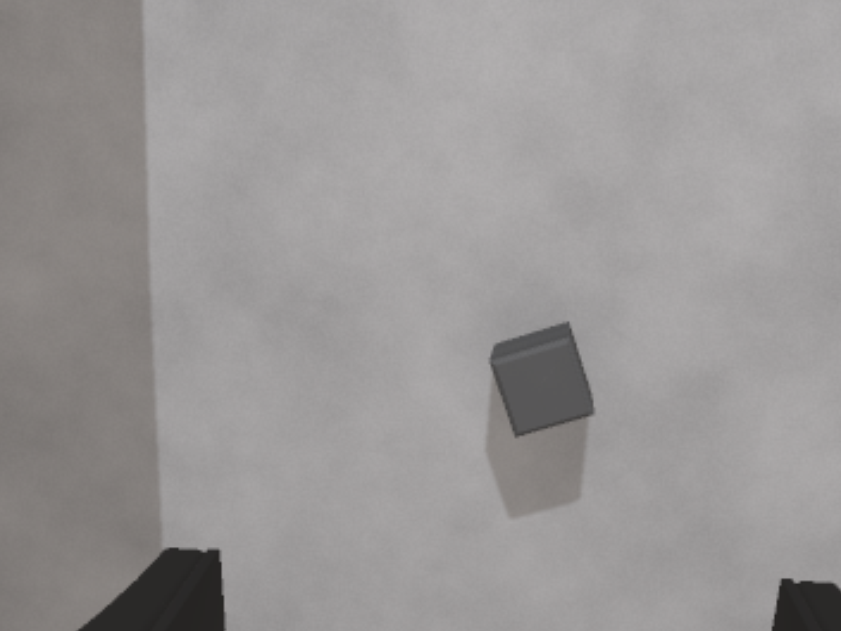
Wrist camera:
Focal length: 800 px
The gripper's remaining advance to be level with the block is 0.101 m.
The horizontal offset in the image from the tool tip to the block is 0.009 m right.
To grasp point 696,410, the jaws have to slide right.
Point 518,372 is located 0.102 m from the end effector's fingertips.
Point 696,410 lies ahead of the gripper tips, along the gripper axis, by 0.121 m.
